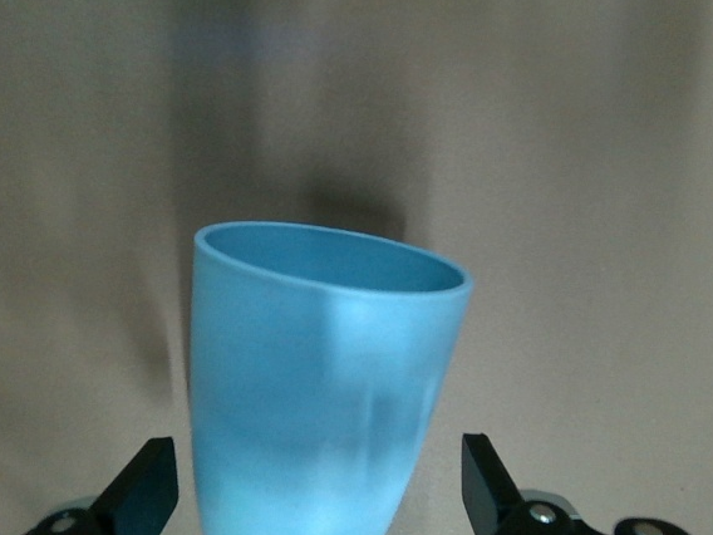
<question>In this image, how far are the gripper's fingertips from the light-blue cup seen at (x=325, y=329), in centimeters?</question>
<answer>7.2</answer>
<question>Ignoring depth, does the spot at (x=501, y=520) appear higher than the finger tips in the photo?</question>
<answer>no</answer>
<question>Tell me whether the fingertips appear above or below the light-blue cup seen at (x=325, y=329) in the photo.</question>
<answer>below</answer>
